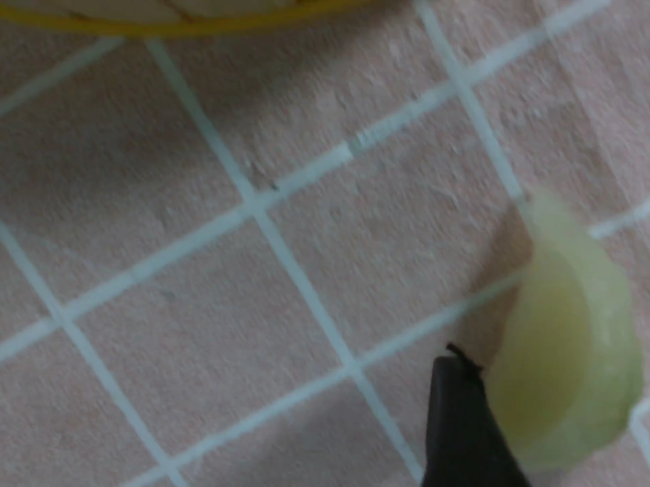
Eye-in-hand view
Could you tell me how far apart the green dumpling at pixel [560, 379] and the surface at [453, 321] really are? Use centimetres. Tell me briefly.
Answer: Approximately 2.3 cm.
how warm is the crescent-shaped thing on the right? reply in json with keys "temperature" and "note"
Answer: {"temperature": null, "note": "can't tell the temperature from a photo"}
Estimate the camera's range to the surface at [451, 204]. Use centimetres. Answer in a sentence.
Answer: It's 12.5 cm away.
Determine whether the green dumpling at pixel [560, 379] is located at a distance greater than 9 cm from the camera.
Answer: yes
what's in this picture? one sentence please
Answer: a pale green, crescent-shaped item that looks like a dumpling sits on a pinkish surface with a light grid pattern, with a dark gripper tip beside it and part of a yellow-rimmed object at the top.
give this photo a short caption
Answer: pale green crescent on a tiled-pattern surface
